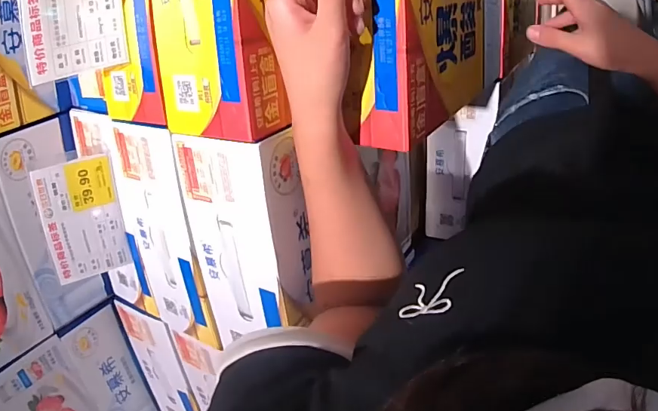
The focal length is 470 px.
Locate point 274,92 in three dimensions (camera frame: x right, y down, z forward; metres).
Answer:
(-0.044, -0.089, 0.364)

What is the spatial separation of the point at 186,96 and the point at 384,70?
0.169 m

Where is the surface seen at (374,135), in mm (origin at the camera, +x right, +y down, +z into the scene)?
(35, -54, 357)

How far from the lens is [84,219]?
49.0cm

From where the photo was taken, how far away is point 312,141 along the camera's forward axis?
1.091 ft

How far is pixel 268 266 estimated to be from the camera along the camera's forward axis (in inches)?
16.30

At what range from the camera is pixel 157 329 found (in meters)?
0.588

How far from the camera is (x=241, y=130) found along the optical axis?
13.98 inches

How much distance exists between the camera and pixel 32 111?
0.468m

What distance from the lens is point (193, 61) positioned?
14.04 inches

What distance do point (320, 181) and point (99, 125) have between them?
295mm

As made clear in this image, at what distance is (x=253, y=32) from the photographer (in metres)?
0.327

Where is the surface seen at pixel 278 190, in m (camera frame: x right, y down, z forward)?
(-0.042, -0.012, 0.394)

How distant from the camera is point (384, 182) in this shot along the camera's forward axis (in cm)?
58.2
